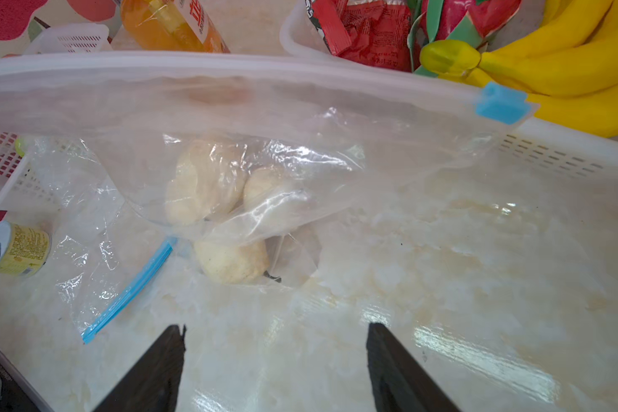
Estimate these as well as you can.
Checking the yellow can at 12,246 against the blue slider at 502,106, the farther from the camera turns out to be the yellow can.
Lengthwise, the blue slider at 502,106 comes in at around 2 cm.
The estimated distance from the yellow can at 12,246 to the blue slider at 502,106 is 60 cm.
